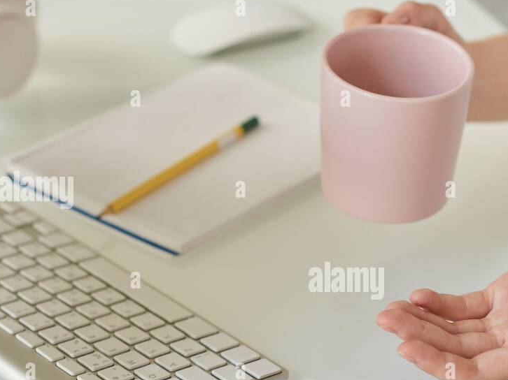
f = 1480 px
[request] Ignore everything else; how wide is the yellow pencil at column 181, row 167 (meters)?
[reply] 0.006
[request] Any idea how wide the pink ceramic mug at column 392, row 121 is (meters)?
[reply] 0.081
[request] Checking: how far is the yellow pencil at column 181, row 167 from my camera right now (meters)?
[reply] 0.956
